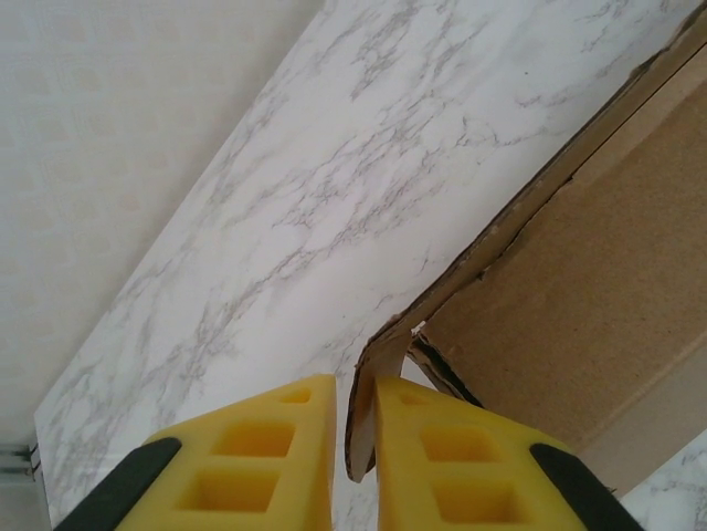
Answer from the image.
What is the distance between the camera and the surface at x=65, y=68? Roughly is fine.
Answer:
~17 inches.
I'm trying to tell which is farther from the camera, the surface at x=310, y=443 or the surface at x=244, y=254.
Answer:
The surface at x=244, y=254.
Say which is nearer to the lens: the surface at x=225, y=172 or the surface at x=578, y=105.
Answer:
The surface at x=578, y=105.
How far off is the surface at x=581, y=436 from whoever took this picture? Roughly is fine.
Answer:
~4 inches.
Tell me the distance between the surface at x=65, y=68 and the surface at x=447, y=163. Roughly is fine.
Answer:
~16 inches.
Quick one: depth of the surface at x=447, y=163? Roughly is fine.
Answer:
~14 inches.
